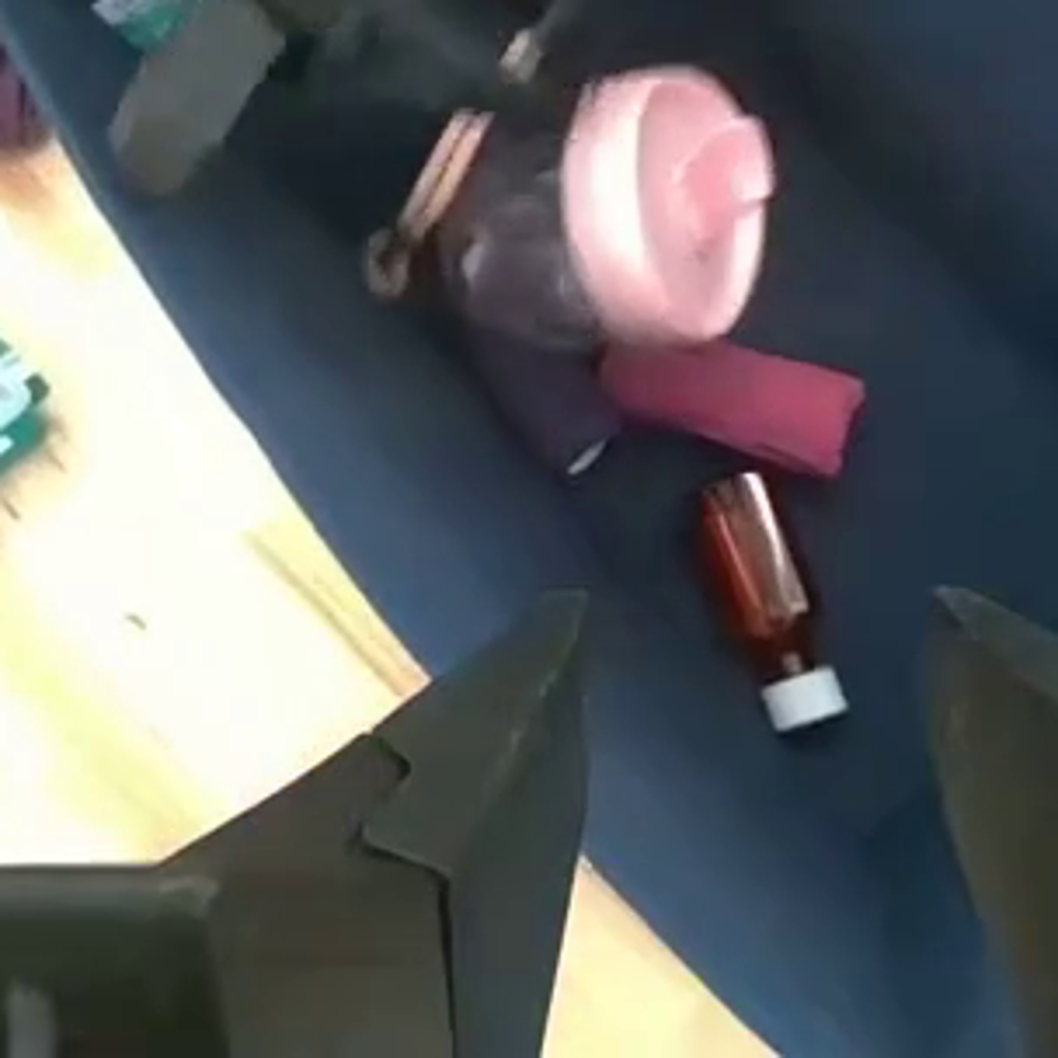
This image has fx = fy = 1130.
1. Which vertical edge of the picture, left or right, is nearest to the maroon roll at (743, 405)?
right
2. Swinging the camera right or left would put the red-capped vial at (756, 603) closer to the centre of view. Which is it?
right
3. Compared with the pink roll at (666, 172), does the red-capped vial at (756, 603) have more room between it and the photo's top edge?
yes
